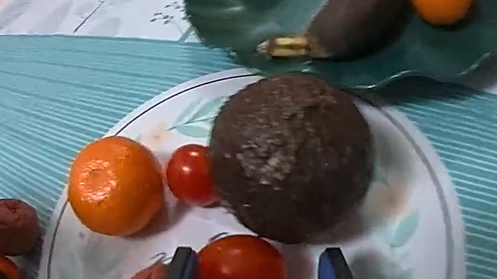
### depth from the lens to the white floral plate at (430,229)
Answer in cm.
14.2 cm

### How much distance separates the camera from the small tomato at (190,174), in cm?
15.6 cm

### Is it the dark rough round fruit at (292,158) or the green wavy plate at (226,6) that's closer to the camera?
the dark rough round fruit

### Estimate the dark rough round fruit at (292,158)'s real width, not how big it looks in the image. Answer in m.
0.059 m

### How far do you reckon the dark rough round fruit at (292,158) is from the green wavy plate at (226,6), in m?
0.162 m

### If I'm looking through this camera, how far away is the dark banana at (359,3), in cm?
18.3 cm

